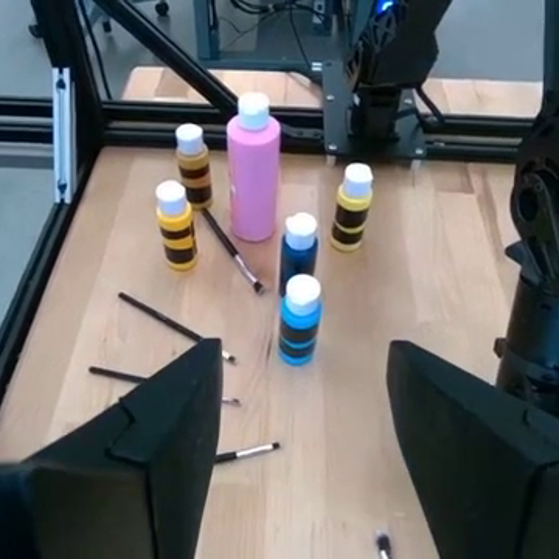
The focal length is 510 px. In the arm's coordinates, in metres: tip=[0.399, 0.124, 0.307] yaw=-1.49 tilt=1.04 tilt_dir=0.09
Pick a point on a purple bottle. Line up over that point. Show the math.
Purple bottle: at (253, 126)
Going straight down, the gripper lands: below the image
Error right in the image ≈ -0.022 m
Error up in the image ≈ 0.334 m
Image right, in the arm's axes = (cos(yaw), sin(yaw)) = (cos(-1.49), sin(-1.49)) = (0.081, -0.997)
Image up, in the arm's axes = (-sin(yaw), cos(yaw)) = (0.997, 0.081)
Move = error right · image right + error up · image up = -0.022 · (0.081, -0.997) + 0.334 · (0.997, 0.081) = (0.331, 0.049) m
Target = tip + move = (0.399, 0.124) + (0.331, 0.049) = (0.730, 0.173) m
Distance to move = √(0.331² + 0.049²) = 0.335 m
Lined up before the move (within 0.02 m)? 0.335 ≥ 0.02, so no
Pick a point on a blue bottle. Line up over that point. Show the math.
Blue bottle: at (302, 300)
Going straight down, the gripper lands: below the image
Error right in the image ≈ 0.017 m
Error up in the image ≈ 0.180 m
Image right, in the arm's axes = (cos(yaw), sin(yaw)) = (cos(-1.49), sin(-1.49)) = (0.081, -0.997)
Image up, in the arm's axes = (-sin(yaw), cos(yaw)) = (0.997, 0.081)
Move = error right · image right + error up · image up = 0.017 · (0.081, -0.997) + 0.180 · (0.997, 0.081) = (0.181, -0.002) m
Target = tip + move = (0.399, 0.124) + (0.181, -0.002) = (0.580, 0.122) m
Distance to move = √(0.181² + (-0.002)²) = 0.181 m
Lined up before the move (within 0.02 m)? 0.181 ≥ 0.02, so no
